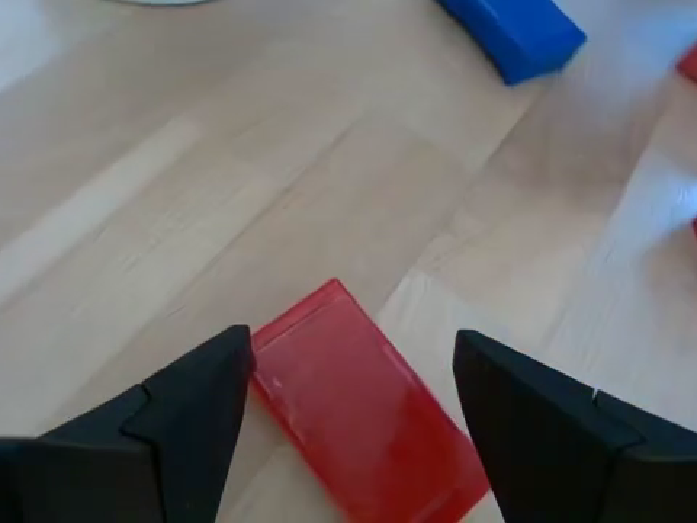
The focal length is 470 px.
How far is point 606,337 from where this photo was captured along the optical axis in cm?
15.6

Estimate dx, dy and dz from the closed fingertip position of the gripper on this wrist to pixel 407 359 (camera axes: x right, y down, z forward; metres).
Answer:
(0.016, 0.008, 0.027)

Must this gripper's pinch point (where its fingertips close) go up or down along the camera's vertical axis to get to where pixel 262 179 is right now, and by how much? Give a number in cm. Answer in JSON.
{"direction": "up", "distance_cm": 4.7}

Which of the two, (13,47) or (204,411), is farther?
(13,47)

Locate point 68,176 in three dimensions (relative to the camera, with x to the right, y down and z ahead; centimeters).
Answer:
(-8.6, -2.6, 13.6)

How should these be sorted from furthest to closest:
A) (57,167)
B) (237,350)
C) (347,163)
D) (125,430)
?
(347,163) > (57,167) > (237,350) > (125,430)

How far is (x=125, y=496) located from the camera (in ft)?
0.161

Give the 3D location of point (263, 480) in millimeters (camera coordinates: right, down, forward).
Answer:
(-21, 54, 113)

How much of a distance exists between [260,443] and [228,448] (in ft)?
0.103

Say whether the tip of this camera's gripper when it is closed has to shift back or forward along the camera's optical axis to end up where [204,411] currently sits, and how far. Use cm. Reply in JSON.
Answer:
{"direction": "back", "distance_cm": 3.7}

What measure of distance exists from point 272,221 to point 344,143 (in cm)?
4.3

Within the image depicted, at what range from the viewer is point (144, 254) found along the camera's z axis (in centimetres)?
13.1

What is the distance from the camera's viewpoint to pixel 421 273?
0.150 meters

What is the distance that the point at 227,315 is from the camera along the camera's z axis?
0.424 feet

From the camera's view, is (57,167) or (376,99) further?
(376,99)

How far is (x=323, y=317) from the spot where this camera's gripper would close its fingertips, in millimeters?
17

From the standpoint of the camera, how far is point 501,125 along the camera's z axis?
0.189 metres

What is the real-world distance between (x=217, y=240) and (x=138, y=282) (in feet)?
0.084

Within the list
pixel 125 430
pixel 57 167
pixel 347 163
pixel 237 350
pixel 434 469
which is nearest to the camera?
pixel 125 430

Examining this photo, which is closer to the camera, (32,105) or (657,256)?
(32,105)

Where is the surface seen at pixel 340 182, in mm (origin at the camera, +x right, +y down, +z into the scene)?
(-3, -27, 159)

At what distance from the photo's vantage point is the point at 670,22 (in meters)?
0.251

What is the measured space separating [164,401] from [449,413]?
8.8 centimetres

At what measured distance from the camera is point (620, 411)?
0.231ft

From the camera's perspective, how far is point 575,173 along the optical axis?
7.33 inches

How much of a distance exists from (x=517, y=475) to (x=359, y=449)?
0.136 feet

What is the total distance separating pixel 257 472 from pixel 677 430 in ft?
0.285
